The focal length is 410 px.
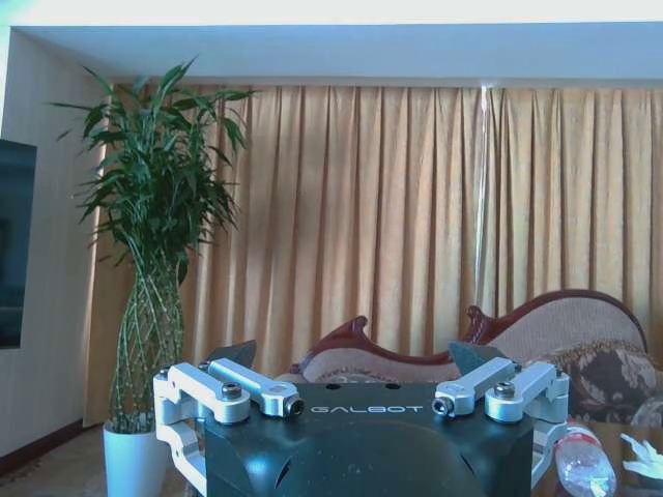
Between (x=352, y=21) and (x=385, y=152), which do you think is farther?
(x=385, y=152)

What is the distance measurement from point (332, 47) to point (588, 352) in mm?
1892

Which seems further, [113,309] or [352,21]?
[113,309]

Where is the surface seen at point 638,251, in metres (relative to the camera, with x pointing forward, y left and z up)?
(2.504, -1.894, 0.021)

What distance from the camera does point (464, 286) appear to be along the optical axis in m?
2.539

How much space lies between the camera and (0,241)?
181.7 centimetres

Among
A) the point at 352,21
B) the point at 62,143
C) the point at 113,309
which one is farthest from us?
the point at 113,309

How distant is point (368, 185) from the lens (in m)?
2.640

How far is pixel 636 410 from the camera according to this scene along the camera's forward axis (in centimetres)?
159.3

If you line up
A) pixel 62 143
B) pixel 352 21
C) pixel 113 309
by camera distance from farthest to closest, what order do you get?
pixel 113 309, pixel 62 143, pixel 352 21

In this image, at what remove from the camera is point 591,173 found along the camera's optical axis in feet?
8.428

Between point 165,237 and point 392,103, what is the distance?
1.664m

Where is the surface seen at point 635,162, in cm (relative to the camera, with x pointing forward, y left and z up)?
(254.8, -190.7, 58.4)

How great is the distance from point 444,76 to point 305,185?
1083mm

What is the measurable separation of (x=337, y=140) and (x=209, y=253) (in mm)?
1119

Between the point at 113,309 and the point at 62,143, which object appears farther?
the point at 113,309

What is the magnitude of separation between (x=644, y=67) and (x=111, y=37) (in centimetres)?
285.9

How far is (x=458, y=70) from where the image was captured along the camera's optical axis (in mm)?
2337

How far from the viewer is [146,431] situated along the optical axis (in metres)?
1.905

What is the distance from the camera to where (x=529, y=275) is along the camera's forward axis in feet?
8.448

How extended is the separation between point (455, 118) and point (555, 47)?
0.699 meters

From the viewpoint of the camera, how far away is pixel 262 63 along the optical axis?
2.338m

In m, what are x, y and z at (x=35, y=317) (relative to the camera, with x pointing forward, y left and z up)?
(2.272, 1.671, -0.354)
